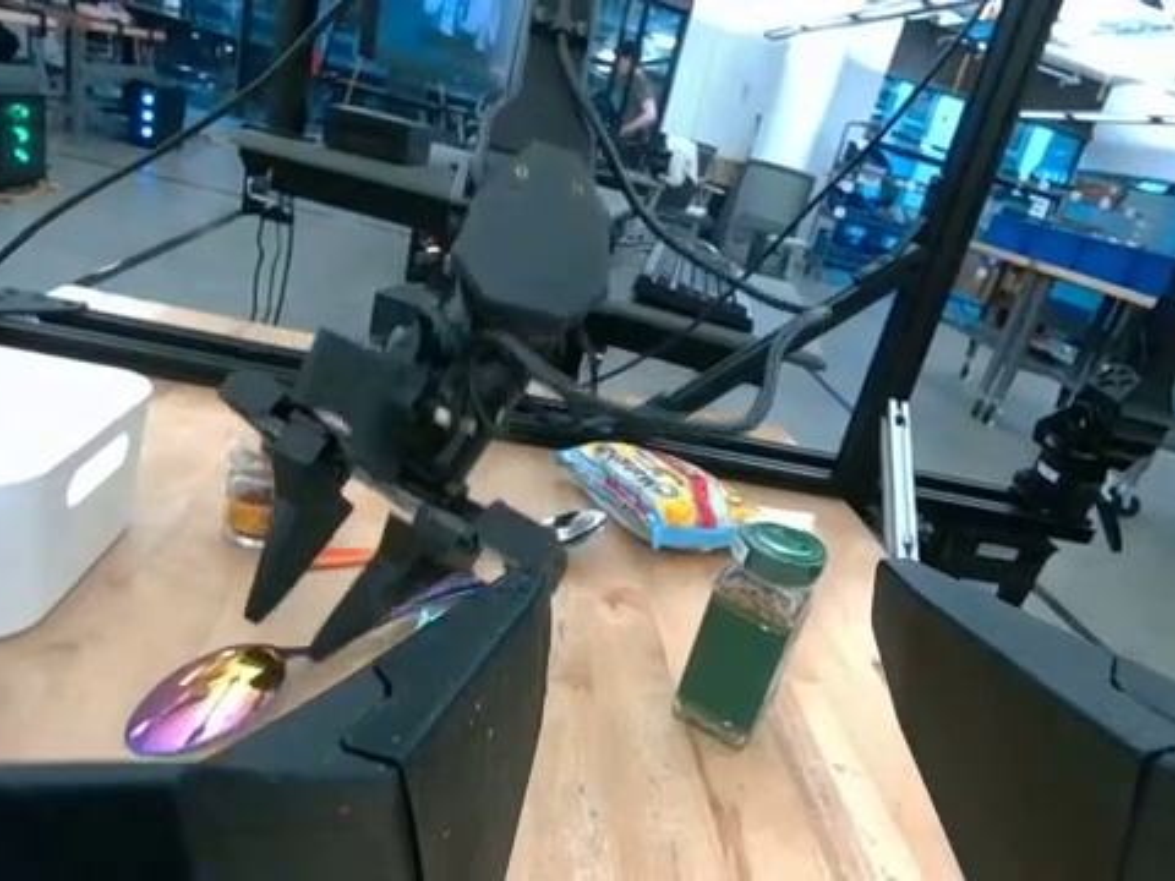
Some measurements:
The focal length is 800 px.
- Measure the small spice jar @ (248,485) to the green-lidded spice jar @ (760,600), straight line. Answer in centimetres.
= 28.1
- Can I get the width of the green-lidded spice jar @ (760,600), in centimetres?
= 4.2
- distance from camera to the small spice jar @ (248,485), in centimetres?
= 43.1
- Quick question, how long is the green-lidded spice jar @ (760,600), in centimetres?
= 11.0
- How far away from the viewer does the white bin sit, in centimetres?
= 41.6
